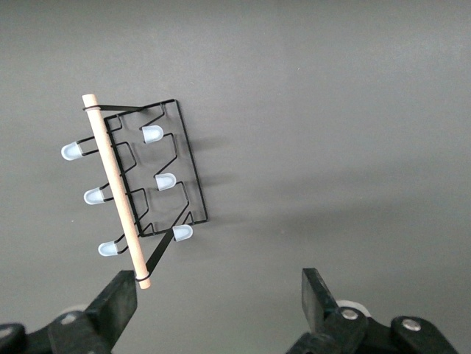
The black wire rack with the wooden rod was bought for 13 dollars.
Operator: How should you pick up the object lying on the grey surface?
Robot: Grip it gently by the wooden rod so the thin black wires don't bend.
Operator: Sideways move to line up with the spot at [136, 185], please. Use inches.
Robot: left 6.9
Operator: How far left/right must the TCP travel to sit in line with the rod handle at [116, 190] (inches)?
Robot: left 5.4
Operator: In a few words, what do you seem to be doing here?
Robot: Approaching a wire rack, perhaps to grasp it
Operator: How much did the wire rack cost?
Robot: The wire rack cost 13 dollars.
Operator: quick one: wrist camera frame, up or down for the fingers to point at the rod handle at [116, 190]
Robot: up
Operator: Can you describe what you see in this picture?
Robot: A black wire rack with a wooden rod and several white-tipped prongs sits on a plain grey surface, with two dark gripper fingers at the bottom edge.
